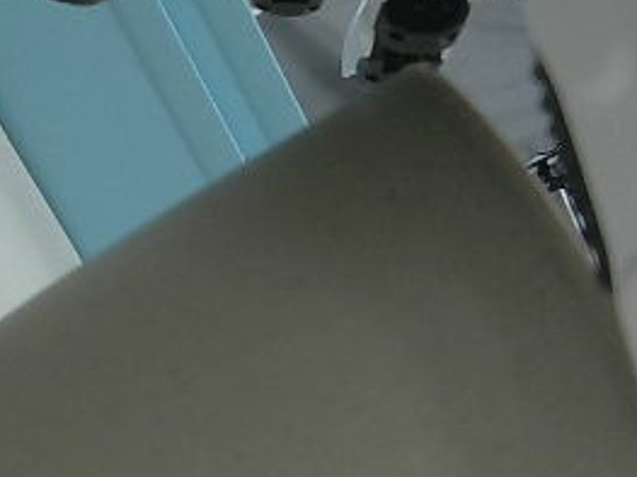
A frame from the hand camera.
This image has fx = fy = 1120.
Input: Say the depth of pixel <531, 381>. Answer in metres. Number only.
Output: 0.121
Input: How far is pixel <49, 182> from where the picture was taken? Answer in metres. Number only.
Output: 0.488
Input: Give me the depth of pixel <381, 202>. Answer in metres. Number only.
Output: 0.128
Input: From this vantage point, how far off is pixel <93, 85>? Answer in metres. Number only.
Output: 0.476
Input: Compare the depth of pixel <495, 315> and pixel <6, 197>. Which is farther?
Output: pixel <6, 197>
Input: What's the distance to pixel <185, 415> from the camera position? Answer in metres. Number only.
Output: 0.125
